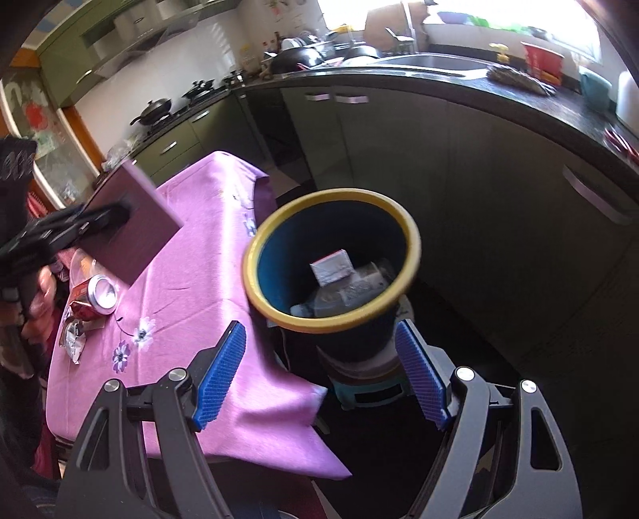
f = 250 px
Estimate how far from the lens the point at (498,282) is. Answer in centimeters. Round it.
49 centimeters
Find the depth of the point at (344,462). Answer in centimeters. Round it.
60 centimeters
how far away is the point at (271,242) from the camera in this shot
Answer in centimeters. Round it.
37 centimeters
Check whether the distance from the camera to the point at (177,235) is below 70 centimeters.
Yes
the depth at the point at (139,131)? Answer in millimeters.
1488 millimeters
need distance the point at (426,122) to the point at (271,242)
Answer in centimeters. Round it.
39 centimeters
